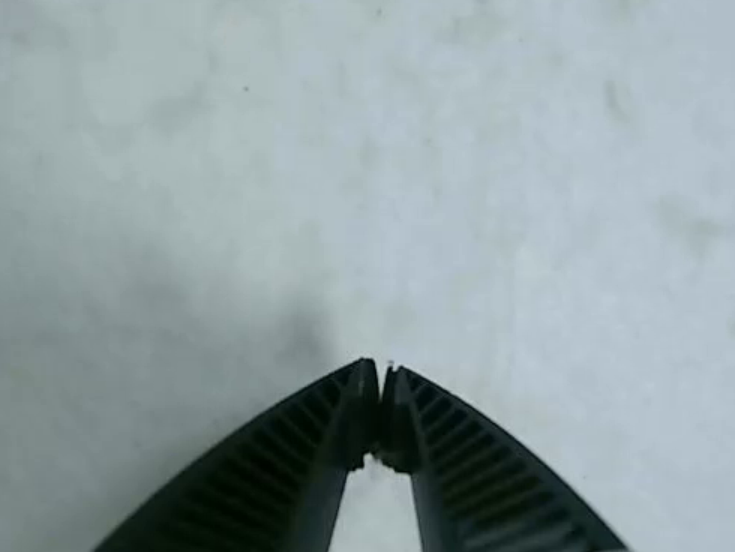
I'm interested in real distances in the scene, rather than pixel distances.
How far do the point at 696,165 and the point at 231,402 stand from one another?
12.9cm

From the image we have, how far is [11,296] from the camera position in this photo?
12.9 centimetres

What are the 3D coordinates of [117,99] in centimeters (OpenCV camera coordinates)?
(-4.9, -3.4, 13.3)

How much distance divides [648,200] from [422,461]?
0.341 ft

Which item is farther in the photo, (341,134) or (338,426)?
(341,134)

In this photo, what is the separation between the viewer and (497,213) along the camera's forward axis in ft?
0.51

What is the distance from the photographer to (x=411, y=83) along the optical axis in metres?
0.15

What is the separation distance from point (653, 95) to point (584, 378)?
0.07 meters

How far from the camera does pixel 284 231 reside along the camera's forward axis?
142 mm

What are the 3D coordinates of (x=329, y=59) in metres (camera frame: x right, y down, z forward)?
(-0.008, -0.047, 0.146)

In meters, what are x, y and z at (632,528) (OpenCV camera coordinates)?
(0.064, 0.061, 0.166)

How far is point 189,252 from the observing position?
137 mm

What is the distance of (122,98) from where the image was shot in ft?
0.44

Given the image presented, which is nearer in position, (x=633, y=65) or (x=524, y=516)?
(x=524, y=516)

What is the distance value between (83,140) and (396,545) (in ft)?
0.34

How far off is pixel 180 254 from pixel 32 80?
0.04 meters

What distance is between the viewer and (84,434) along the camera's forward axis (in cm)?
13.2

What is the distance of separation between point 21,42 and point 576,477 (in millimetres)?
150

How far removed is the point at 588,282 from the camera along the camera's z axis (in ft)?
0.54

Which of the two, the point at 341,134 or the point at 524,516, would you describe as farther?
the point at 341,134

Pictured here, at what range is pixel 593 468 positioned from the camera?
163 mm
